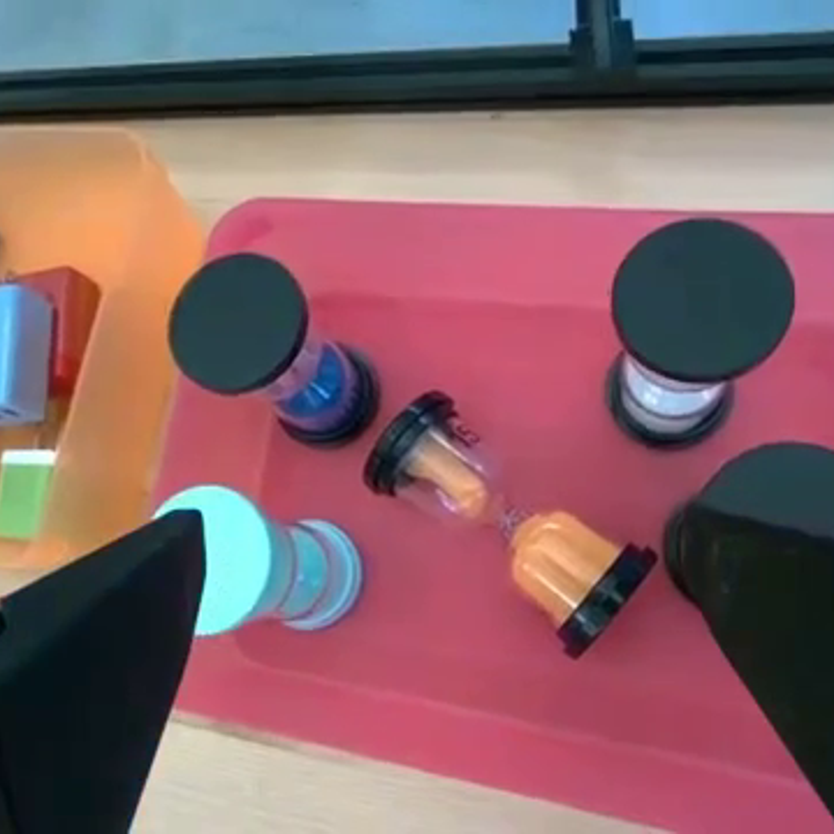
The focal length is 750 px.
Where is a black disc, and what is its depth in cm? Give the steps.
Position in the image: (703, 279)
Edges: (612, 300), (793, 300)
Size in the image = 793 - 612 = 181 px
Physical size ~ 4.6 cm
Distance from the camera = focal length * physical size / size in the image = 750 * 4.6 / 181 = 19.1 cm
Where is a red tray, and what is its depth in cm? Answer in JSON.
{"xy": [462, 288], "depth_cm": 32.5}
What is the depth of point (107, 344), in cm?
29.8
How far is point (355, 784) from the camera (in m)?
0.29
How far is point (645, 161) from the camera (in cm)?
32.3
